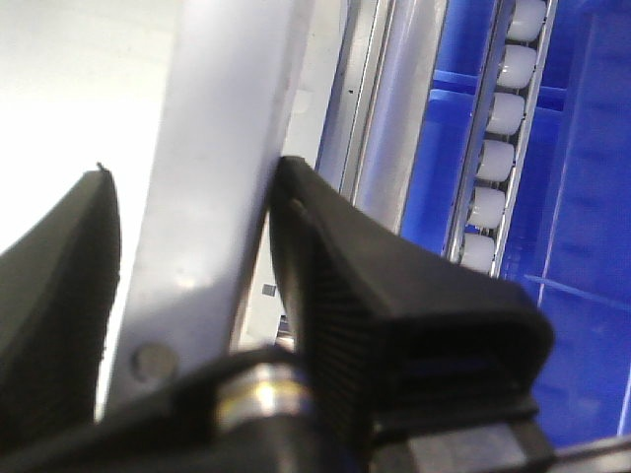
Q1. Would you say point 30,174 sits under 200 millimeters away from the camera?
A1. No.

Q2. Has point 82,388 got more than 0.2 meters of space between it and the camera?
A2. No.

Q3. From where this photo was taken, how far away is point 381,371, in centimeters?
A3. 6 centimeters.

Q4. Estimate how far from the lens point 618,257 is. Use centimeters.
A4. 27 centimeters.

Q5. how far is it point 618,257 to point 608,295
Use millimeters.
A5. 21 millimeters.

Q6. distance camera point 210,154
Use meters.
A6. 0.09 meters.

